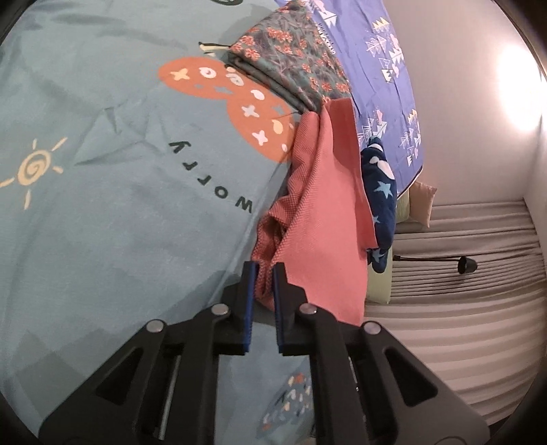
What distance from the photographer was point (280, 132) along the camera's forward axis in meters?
0.192

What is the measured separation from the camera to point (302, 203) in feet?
0.518

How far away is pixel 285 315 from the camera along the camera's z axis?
0.076 m

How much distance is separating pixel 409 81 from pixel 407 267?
1.303 m

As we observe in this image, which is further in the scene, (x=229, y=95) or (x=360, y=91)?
(x=360, y=91)

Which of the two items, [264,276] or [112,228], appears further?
[264,276]

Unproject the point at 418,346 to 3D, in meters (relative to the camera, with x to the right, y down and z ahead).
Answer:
(1.052, 0.892, 0.928)

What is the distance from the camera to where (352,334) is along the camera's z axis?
65 mm

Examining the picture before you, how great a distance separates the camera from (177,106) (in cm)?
12.6

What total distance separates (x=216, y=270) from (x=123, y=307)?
5.8 centimetres

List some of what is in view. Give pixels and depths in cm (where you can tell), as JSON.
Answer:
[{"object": "teal bedspread", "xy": [103, 171], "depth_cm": 8.6}, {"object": "coral cloth", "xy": [325, 212]}]

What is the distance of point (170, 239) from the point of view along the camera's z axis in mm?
104

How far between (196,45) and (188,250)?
0.207m

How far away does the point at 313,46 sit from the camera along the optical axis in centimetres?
26.0

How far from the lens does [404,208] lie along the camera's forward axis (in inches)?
52.63

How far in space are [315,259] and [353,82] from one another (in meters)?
0.785

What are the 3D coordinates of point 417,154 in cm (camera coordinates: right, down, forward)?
(104.3, -42.2, 111.3)

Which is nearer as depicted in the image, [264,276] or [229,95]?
[264,276]
